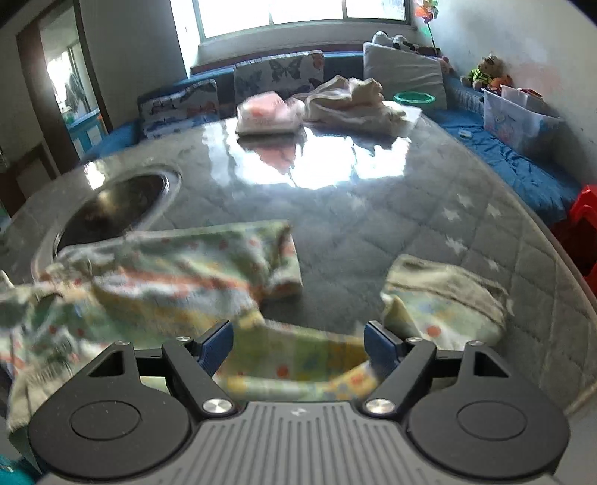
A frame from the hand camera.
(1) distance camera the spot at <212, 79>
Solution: About 62.7 inches from the camera.
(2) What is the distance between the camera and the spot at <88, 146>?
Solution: The spot at <88, 146> sits about 100.4 inches away.
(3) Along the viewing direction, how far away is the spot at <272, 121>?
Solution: Close to 18.0 inches.
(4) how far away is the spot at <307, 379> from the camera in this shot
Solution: The camera is 6.5 inches from the spot at <307, 379>.
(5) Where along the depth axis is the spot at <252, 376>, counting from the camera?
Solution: Approximately 6.6 inches.
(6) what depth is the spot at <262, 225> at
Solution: Depth: 10.1 inches.
